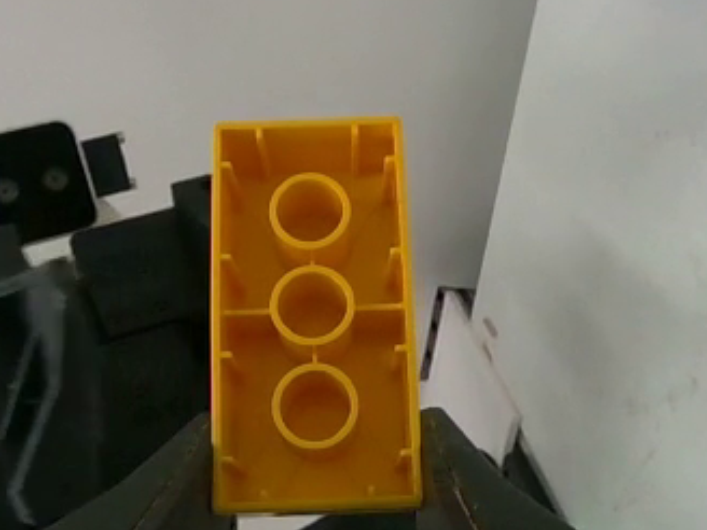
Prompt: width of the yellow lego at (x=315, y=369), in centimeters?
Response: Around 3.0 centimeters, I'd say.

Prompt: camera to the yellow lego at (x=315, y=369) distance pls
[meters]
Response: Somewhere near 0.124 meters.

